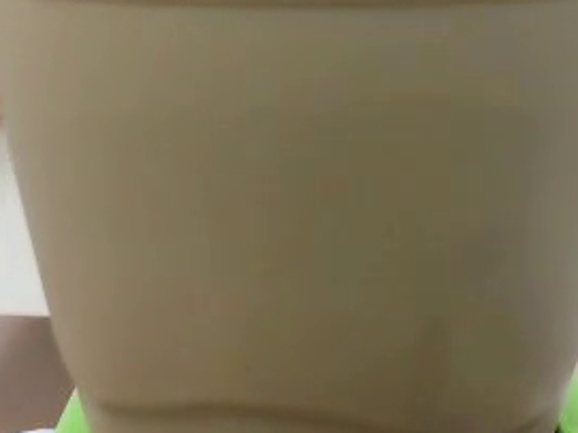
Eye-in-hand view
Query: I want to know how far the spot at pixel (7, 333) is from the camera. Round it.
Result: 50 centimetres.
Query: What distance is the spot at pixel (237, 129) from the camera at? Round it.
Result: 6 centimetres.
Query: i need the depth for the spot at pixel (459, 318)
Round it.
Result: 7 centimetres.
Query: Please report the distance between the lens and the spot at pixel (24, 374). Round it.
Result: 46 centimetres.
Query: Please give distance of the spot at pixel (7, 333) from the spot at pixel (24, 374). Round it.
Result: 6 centimetres.
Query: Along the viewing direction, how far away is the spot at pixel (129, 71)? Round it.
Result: 6 centimetres.
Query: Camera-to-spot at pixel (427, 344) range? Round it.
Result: 7 centimetres.
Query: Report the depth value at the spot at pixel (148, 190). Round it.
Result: 7 centimetres.
